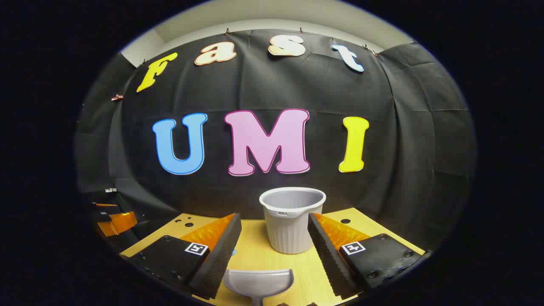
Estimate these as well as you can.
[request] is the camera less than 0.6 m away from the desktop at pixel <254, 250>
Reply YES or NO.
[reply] YES
